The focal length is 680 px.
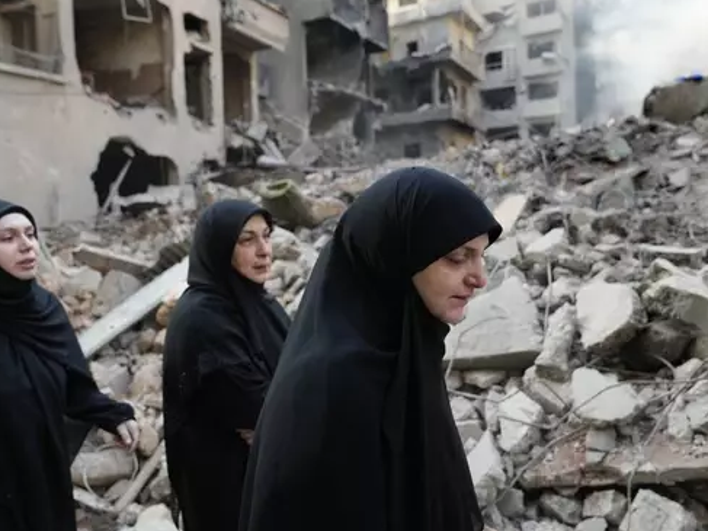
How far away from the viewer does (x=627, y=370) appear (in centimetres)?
326

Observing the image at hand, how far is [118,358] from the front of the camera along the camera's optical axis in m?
4.61

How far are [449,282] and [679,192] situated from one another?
24.5 ft

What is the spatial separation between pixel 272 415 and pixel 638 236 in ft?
16.6

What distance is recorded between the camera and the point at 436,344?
1398mm

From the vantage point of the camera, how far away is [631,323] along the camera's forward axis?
10.3ft

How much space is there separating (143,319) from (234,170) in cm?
892

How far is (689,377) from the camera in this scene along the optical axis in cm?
302

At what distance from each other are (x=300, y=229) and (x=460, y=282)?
549 cm

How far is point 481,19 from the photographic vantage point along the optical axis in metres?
31.6

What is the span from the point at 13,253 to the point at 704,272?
358 cm

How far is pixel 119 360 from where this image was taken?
15.0 feet

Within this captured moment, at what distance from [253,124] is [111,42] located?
3745 millimetres

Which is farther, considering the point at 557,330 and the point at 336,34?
the point at 336,34

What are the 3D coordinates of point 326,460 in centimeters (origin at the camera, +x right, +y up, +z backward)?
(-5, -34, -121)

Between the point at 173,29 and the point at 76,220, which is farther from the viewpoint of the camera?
the point at 173,29

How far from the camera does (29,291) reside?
2175mm

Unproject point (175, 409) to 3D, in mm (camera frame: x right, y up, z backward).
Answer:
(-599, -482, -2272)

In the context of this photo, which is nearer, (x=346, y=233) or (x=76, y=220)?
(x=346, y=233)

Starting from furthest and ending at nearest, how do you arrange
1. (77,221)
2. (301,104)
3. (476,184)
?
(301,104) → (77,221) → (476,184)

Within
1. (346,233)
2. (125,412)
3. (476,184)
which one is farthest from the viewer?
(476,184)

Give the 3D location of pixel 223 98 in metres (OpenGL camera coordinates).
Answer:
(-3.00, 3.83, -15.53)

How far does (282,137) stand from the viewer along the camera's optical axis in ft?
59.5
